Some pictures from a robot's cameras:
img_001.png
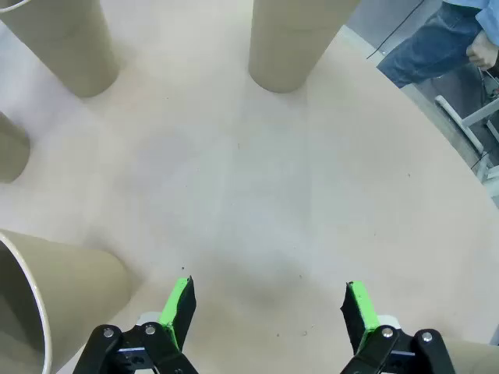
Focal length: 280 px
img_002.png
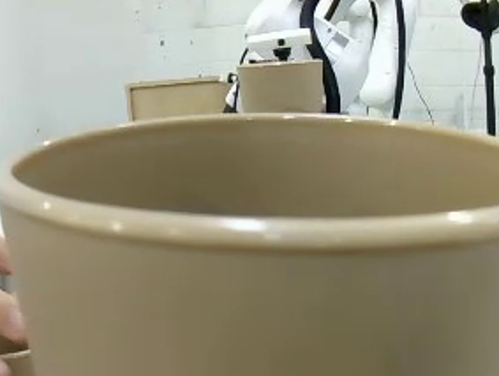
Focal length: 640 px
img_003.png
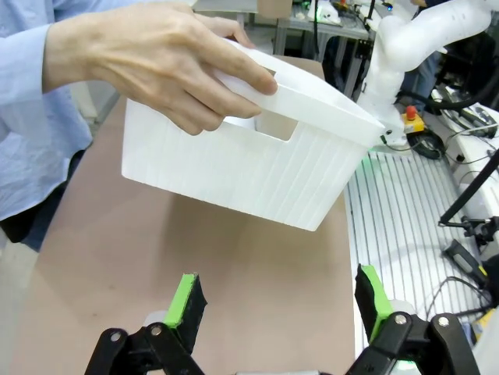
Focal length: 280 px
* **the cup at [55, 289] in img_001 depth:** 101 millimetres.
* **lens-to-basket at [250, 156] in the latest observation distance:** 301 millimetres.
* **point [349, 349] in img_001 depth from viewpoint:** 249 millimetres.
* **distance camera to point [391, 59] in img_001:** 860 millimetres.
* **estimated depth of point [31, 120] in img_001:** 247 millimetres.
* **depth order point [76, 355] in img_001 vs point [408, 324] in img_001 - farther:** Point [408, 324] in img_001.
